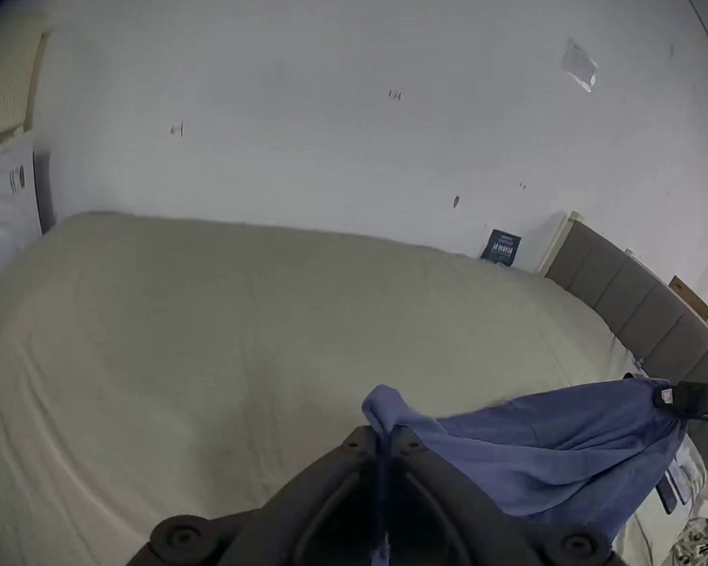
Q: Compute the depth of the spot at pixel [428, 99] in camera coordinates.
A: That's 74.4 cm.
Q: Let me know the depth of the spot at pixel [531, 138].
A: 83.2 cm or so.
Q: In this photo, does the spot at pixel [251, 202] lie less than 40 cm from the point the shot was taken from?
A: No.
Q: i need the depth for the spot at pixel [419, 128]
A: Its depth is about 79.8 cm.
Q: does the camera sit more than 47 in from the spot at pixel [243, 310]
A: No.
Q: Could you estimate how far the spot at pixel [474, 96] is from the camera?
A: 74.2 cm, roughly.
